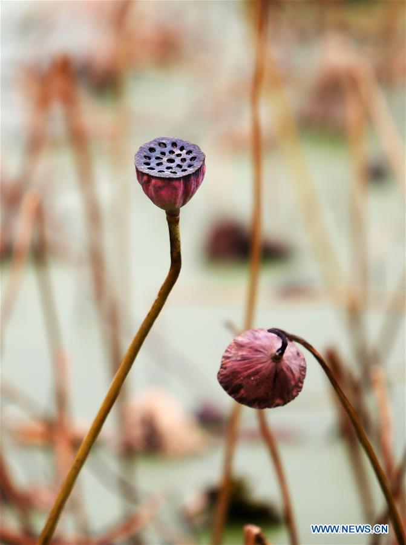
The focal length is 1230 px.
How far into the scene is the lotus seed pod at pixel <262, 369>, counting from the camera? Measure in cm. 141 centimeters
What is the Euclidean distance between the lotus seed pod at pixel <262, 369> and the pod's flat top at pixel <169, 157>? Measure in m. 0.26 meters
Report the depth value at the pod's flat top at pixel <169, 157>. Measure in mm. 1371 millimeters
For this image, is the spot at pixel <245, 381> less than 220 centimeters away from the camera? yes
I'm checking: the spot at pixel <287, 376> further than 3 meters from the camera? no
